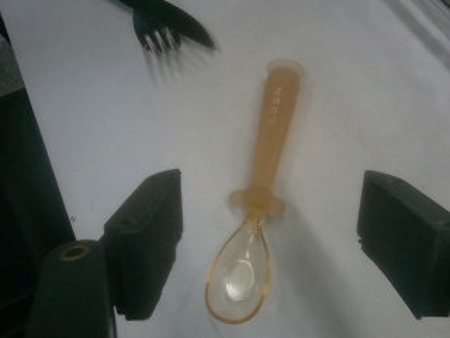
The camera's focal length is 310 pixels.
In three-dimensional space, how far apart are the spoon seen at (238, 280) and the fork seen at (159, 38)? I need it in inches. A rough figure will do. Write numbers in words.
six inches
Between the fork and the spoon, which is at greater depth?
the fork
